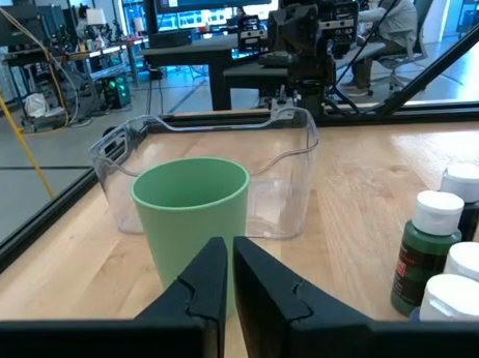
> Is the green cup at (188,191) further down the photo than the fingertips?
No.
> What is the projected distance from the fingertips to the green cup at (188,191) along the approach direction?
169mm or so.
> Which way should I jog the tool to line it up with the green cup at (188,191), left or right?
That's left.
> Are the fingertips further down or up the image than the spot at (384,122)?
In the image, the fingertips appear further down.
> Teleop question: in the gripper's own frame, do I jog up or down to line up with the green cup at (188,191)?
You'd move down.
